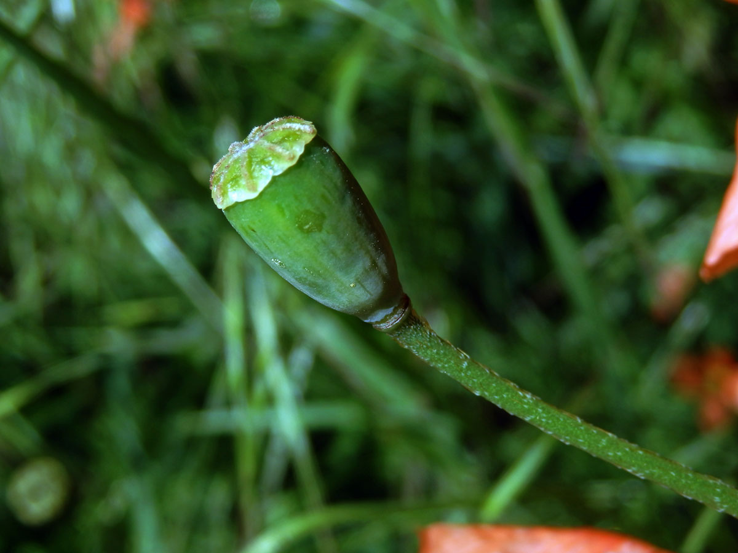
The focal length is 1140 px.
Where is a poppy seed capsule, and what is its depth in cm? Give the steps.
Location: (309, 220)
Opposite edges: (243, 141), (398, 323)
Span in pixels = sqrt((398 - 243)^2 + (323 - 141)^2) = 239 px
Physical span: about 1.7 cm
Distance = focal length * physical span / span in pixels = 1140 * 1.7 / 239 = 8.1 cm
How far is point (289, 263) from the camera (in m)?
0.082
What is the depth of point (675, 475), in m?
0.082
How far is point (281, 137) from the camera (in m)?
0.080
